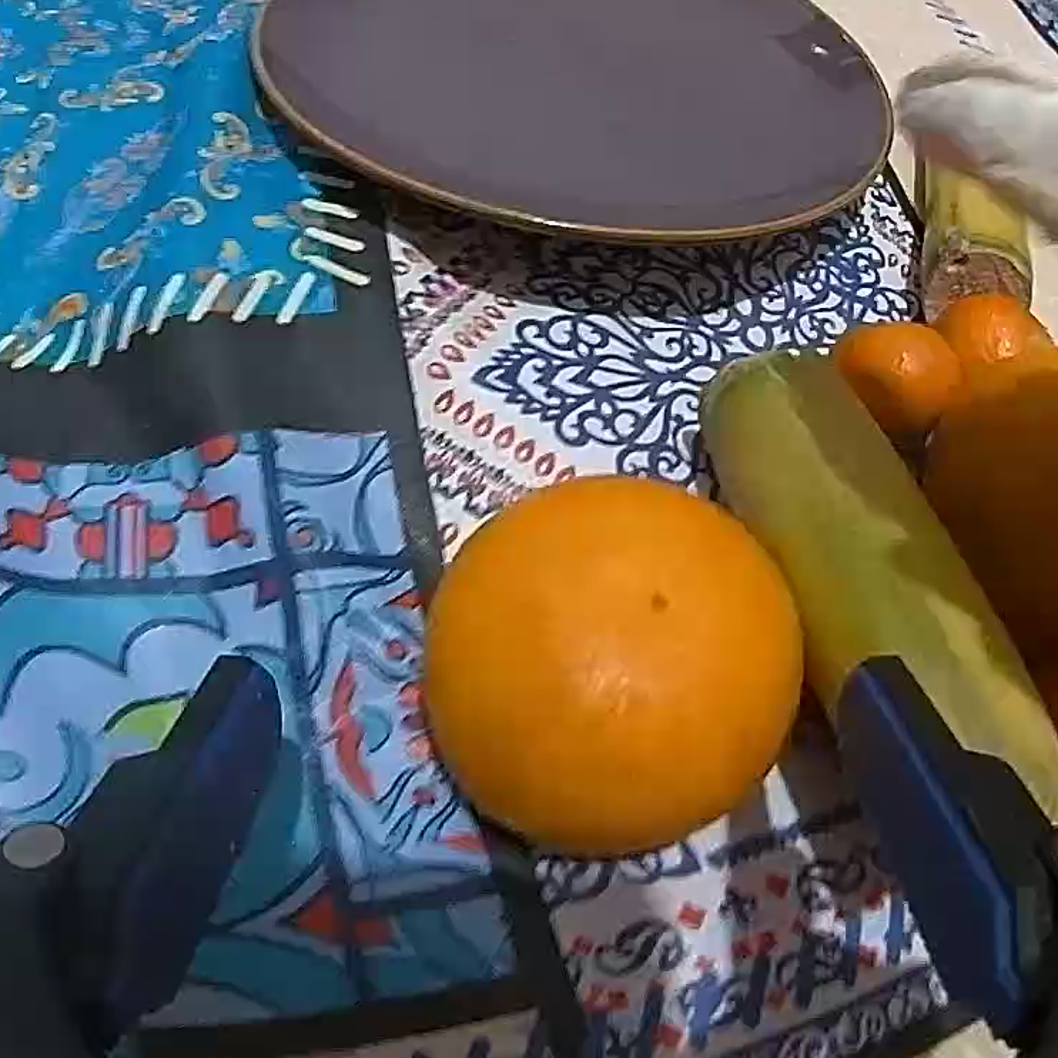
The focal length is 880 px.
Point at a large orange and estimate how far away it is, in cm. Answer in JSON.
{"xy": [612, 640], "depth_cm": 12.3}
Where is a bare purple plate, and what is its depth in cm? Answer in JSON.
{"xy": [525, 67], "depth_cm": 24.9}
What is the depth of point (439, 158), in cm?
21.0
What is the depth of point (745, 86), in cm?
26.0
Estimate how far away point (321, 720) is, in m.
0.143
